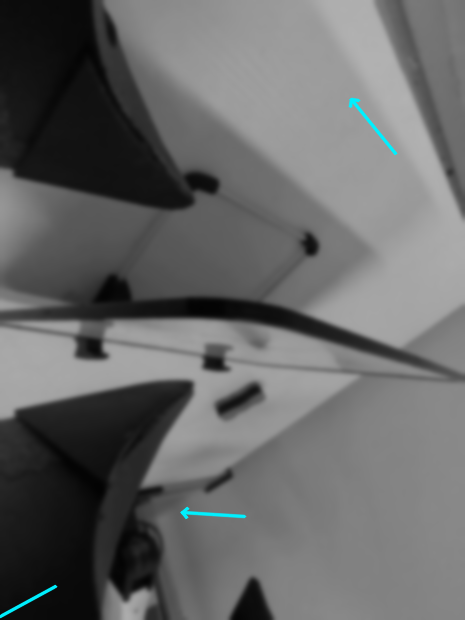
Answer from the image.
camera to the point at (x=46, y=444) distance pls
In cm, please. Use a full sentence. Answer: As far as I can tell, the point at (x=46, y=444) is 8.3cm from the camera.
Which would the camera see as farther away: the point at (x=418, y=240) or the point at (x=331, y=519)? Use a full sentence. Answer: For the point at (x=418, y=240) versus the point at (x=331, y=519), the deeper object is the point at (x=331, y=519).
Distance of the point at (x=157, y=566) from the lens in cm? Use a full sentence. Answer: Seen from the camera, the point at (x=157, y=566) lies at a depth of 67.2cm.
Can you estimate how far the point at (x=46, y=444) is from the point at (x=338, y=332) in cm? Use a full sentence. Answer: The straight-line distance between the point at (x=338, y=332) and the point at (x=46, y=444) is 9.2cm.
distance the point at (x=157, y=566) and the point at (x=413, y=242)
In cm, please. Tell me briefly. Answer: Straight-line distance, the point at (x=157, y=566) to the point at (x=413, y=242): 67.6cm.
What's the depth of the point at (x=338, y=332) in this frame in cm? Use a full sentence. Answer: The range from the camera to the point at (x=338, y=332) is 12.9cm.
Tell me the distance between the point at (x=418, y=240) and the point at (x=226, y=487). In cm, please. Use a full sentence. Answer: As the crow flies, the point at (x=418, y=240) to the point at (x=226, y=487) is 77.7cm.
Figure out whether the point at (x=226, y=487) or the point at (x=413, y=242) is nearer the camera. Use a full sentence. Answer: Looking at the point at (x=413, y=242) and the point at (x=226, y=487), the camera sits closer to the point at (x=413, y=242).
